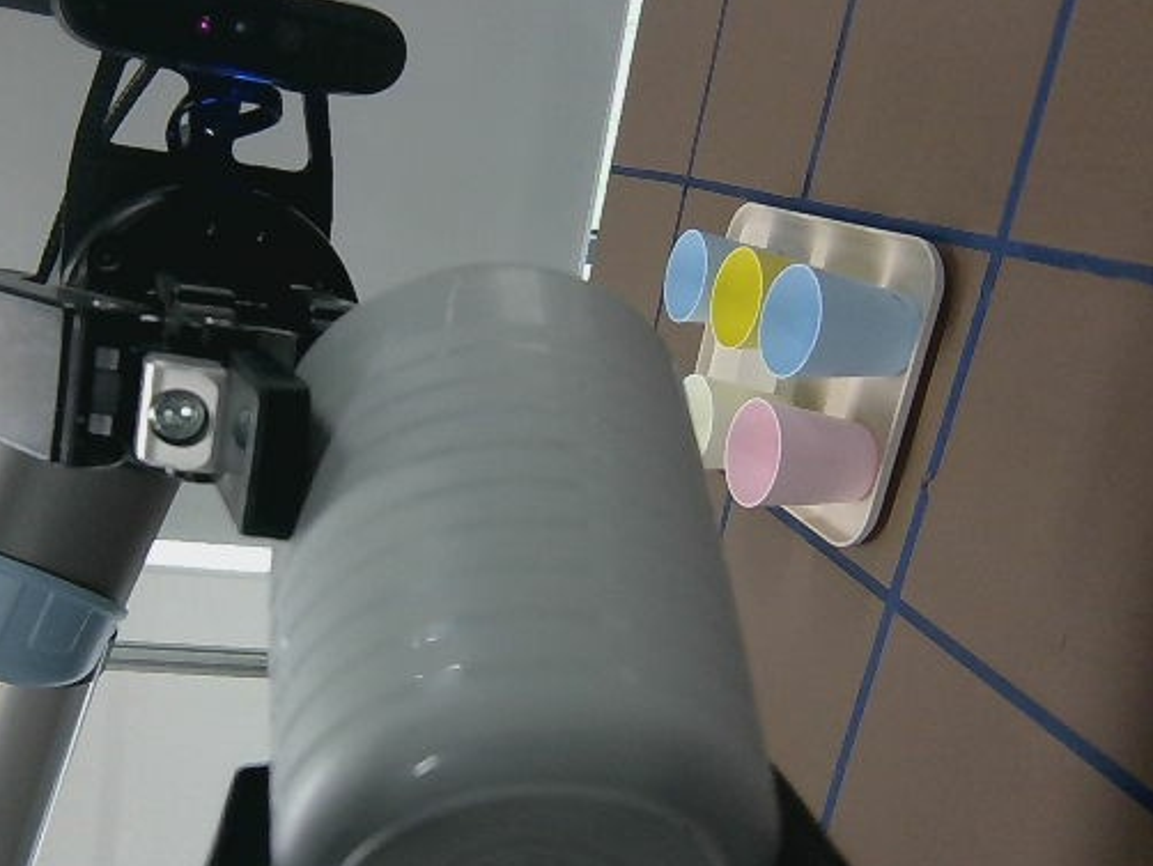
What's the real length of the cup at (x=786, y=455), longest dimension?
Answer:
102 millimeters.
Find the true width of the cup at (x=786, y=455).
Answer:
64 millimeters.
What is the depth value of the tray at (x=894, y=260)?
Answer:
741 millimeters.
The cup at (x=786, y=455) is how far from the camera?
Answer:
712 millimeters.
